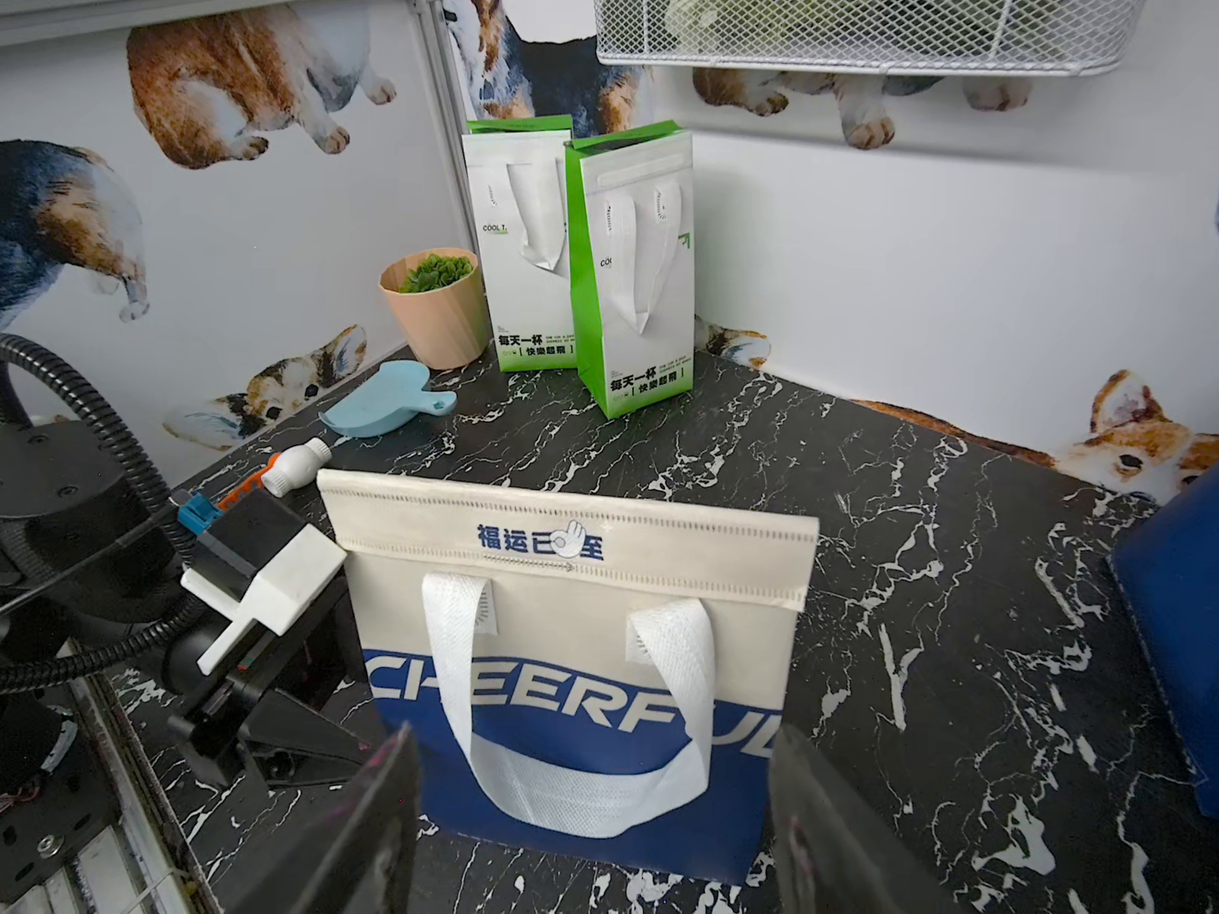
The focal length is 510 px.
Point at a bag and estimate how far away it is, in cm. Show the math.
Position in the image: (574, 630)
Edge pixels: (365, 656), (782, 702)
Size in the image = sqrt((782 - 365)**2 + (702 - 656)**2) = 420 px
Physical size ~ 18.4 cm
Depth = focal length * physical size / size in the image = 510 * 18.4 / 420 = 22.3 cm
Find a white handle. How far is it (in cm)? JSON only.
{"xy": [584, 804], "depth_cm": 24.2}
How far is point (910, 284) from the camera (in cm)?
53.4
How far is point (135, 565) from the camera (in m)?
0.228
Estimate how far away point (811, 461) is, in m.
0.546
